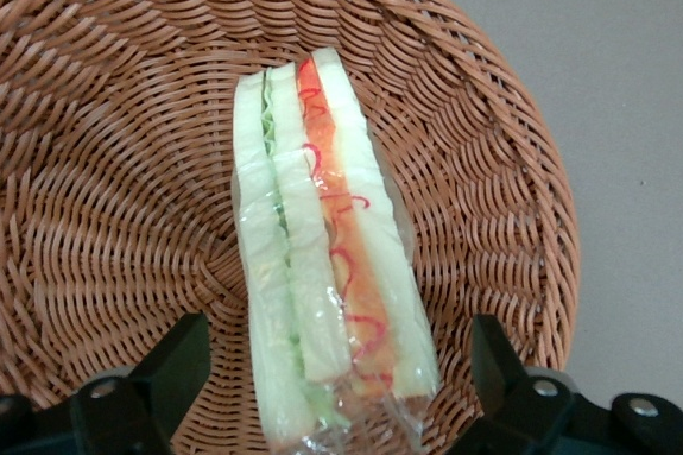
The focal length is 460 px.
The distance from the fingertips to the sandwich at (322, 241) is 4.2 cm.
